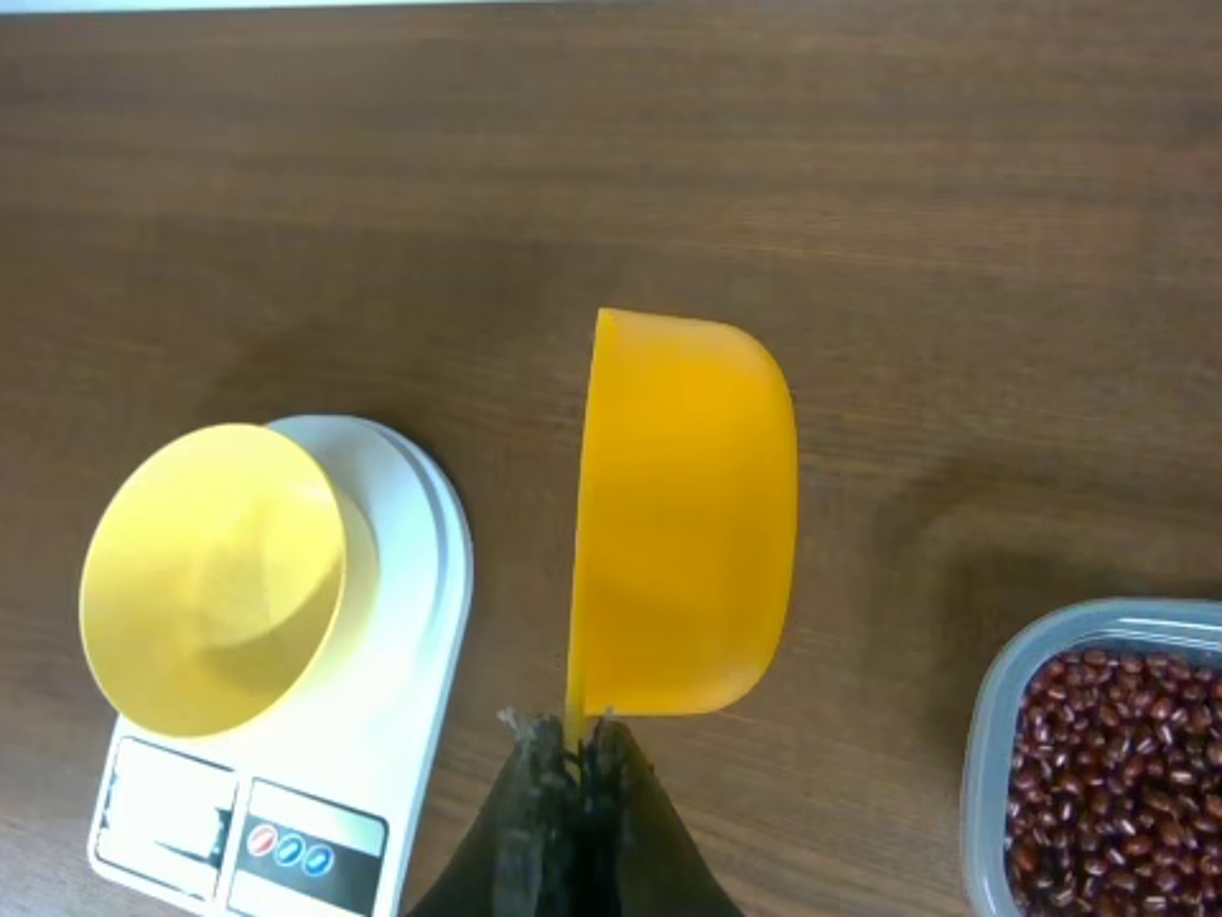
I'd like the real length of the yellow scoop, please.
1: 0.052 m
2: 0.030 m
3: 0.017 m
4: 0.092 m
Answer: 1: 0.052 m
